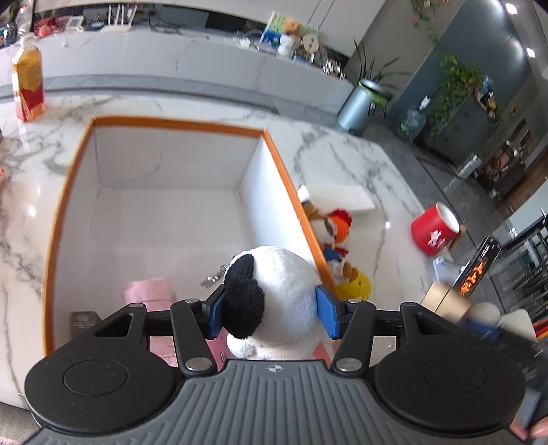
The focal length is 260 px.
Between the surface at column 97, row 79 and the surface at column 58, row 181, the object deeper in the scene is the surface at column 97, row 79.
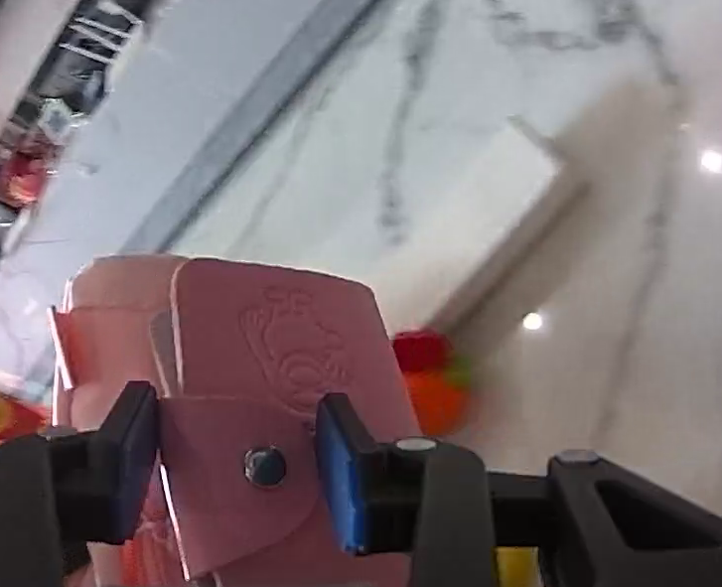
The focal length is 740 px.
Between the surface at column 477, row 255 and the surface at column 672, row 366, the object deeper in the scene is the surface at column 477, row 255.
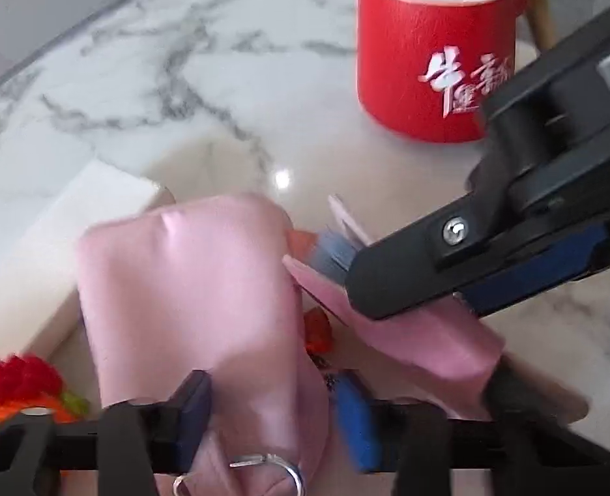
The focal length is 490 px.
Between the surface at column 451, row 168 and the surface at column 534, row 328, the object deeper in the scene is the surface at column 451, row 168.
